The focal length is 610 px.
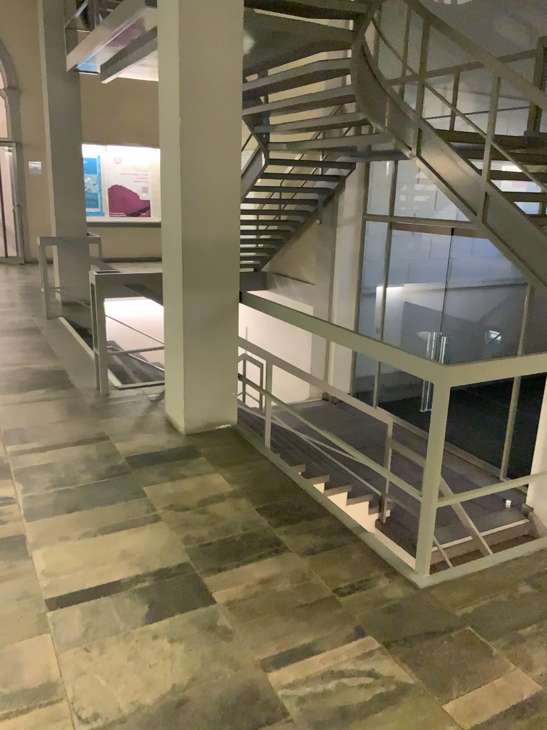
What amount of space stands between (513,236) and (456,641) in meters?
3.30

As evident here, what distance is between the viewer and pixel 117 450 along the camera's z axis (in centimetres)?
356

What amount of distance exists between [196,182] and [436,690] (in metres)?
2.73

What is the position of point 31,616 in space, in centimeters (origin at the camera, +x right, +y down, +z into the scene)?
(-86, 92, 216)

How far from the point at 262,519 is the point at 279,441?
0.71m

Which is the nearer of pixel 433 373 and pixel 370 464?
pixel 433 373

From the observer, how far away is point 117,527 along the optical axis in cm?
274

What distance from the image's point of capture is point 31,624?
2.12 m

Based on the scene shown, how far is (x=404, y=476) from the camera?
8.54ft

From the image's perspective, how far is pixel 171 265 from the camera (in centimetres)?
353

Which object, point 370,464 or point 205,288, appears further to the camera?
point 205,288

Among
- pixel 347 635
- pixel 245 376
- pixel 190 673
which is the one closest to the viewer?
pixel 190 673

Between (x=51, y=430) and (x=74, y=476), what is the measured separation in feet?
2.24

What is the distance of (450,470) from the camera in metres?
2.68

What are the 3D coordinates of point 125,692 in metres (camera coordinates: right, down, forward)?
(-0.45, 1.03, 1.86)

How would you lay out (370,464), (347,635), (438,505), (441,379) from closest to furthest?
(347,635) → (441,379) → (438,505) → (370,464)

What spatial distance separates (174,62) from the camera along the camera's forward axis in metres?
3.24

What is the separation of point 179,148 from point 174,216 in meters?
0.37

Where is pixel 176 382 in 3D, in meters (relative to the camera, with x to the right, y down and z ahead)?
(-0.59, 0.15, 3.72)

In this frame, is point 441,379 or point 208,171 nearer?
point 441,379

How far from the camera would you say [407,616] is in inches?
87.5

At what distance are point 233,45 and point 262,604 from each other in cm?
288

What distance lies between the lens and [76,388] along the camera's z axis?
4.57m
